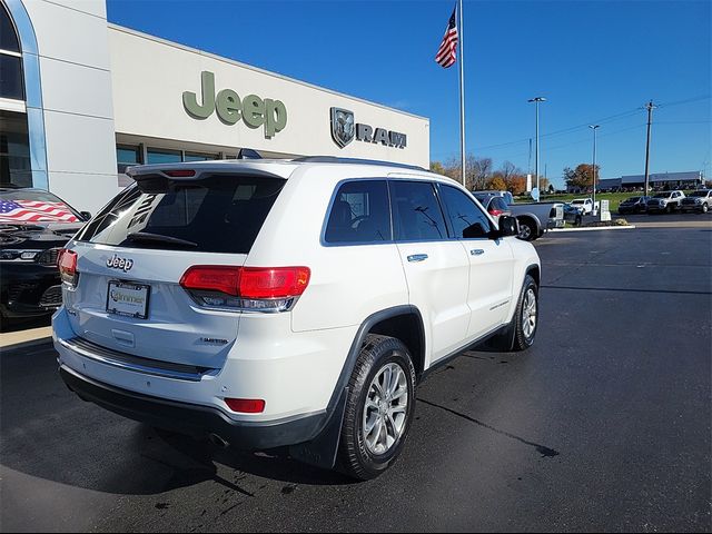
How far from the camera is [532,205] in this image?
22.5 metres

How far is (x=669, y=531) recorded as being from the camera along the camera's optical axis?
243cm

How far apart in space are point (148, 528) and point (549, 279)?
31.2 feet

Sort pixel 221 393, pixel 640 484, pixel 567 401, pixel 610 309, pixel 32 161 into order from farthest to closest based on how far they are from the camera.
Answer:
pixel 32 161 → pixel 610 309 → pixel 567 401 → pixel 640 484 → pixel 221 393

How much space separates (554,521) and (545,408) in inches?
57.4

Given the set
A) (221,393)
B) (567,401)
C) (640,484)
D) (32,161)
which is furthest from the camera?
(32,161)

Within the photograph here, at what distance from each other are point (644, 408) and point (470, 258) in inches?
69.6

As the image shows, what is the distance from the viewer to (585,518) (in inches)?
99.7

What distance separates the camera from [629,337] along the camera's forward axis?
590 cm

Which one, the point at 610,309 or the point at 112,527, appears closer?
the point at 112,527

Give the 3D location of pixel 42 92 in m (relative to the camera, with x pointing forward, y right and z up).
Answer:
(10.70, -6.72, 3.73)

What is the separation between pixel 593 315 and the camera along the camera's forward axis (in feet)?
23.2

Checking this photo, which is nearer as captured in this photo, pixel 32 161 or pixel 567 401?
pixel 567 401

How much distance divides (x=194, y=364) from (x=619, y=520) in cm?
226

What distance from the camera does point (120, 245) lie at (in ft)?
9.16

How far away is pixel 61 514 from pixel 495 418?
2801 millimetres

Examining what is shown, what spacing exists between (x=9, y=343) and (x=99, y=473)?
3.67 m

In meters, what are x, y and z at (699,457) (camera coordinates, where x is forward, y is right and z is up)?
(3.09, 2.13, -1.18)

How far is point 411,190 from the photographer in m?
3.61

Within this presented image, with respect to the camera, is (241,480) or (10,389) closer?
(241,480)

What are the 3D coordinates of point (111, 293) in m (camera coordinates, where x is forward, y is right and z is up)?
(2.72, -1.33, -0.14)

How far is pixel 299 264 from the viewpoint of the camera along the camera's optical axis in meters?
2.43

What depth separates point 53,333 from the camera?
3182 millimetres
